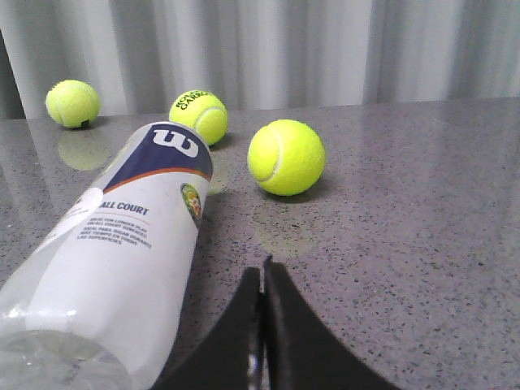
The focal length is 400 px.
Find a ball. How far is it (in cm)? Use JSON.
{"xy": [286, 158], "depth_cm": 31.4}
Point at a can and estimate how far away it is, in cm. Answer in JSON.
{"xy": [123, 253], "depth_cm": 16.8}
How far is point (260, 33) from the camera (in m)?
0.575
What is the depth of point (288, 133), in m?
0.321
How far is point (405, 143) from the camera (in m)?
0.453
